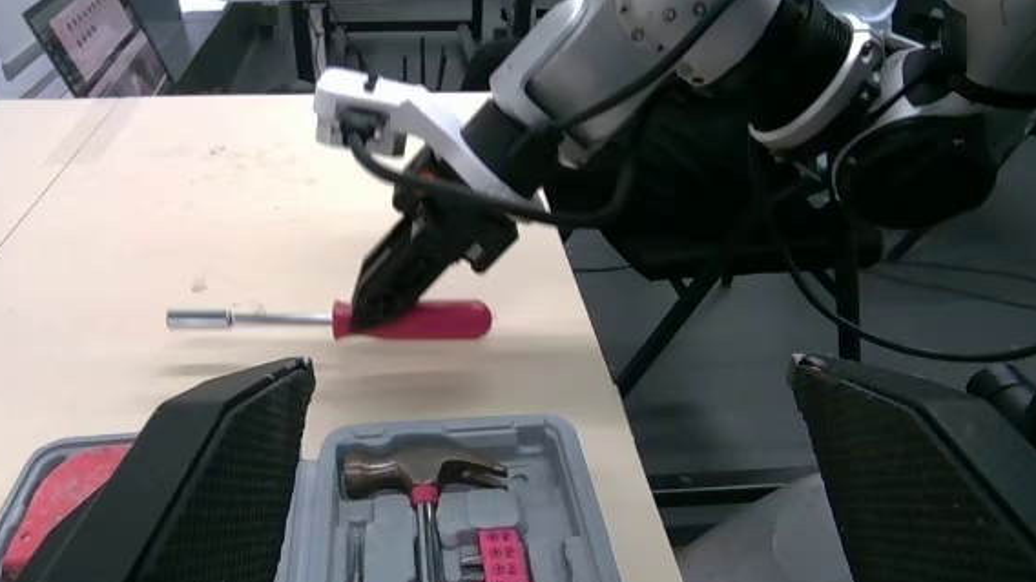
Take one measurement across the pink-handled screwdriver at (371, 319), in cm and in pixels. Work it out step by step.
Actual span ~ 18.4 cm
Edge pixels: (166, 319), (491, 319)
Span in the image = 491 - 166 = 325 px
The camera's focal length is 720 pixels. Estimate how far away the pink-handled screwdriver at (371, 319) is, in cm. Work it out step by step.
Depth = focal length * actual span / span in the image = 720 * 18.4 / 325 = 40.8 cm
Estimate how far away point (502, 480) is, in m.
0.32
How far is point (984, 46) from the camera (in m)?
0.29
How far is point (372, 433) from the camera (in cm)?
32.5
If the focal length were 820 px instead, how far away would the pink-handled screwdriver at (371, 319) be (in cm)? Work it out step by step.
Depth = focal length * actual span / span in the image = 820 * 18.4 / 325 = 46.4 cm
